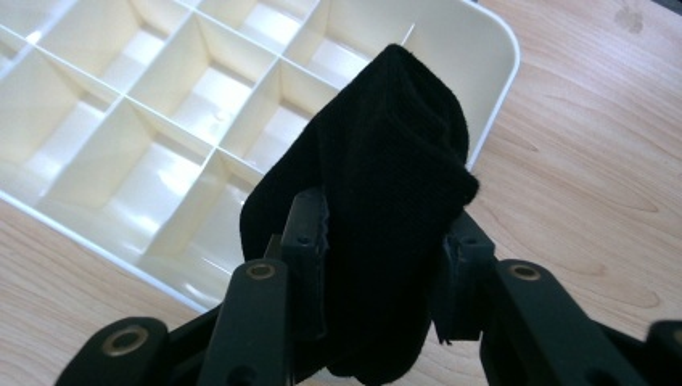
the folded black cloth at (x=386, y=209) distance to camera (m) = 0.08
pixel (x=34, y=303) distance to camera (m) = 0.20
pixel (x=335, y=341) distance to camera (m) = 0.09
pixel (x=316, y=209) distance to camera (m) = 0.09
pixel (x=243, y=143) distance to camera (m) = 0.22
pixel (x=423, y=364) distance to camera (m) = 0.21
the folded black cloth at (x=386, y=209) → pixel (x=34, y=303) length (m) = 0.23
